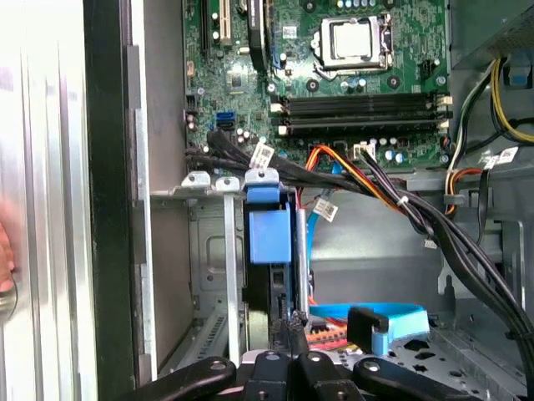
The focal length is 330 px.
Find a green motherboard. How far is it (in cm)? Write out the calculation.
Position in the image: (223, 81)
Opposite edges: (186, 85), (447, 85)
Span in pixels = 447 - 186 = 261 px
Real span ≈ 24.4 cm
Depth = focal length · real span / span in pixels = 330 · 24.4 / 261 = 30.9 cm
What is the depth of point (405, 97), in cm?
29.9
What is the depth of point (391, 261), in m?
0.32
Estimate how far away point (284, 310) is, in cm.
17.6
